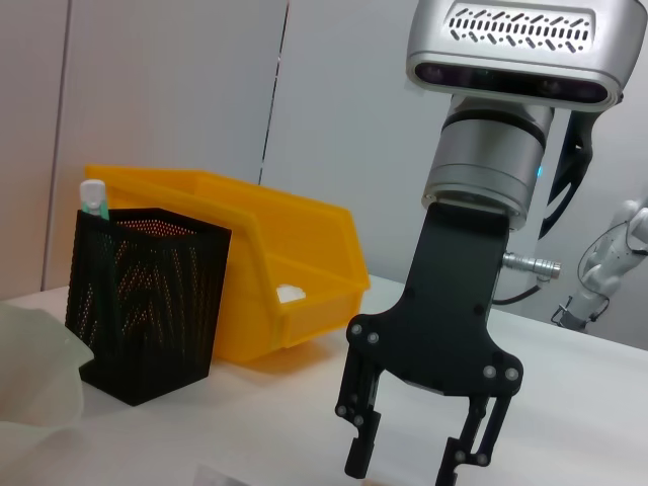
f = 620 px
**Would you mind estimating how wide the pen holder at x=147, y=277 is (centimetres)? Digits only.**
9.5

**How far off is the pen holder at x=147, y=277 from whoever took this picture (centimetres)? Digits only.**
37.0

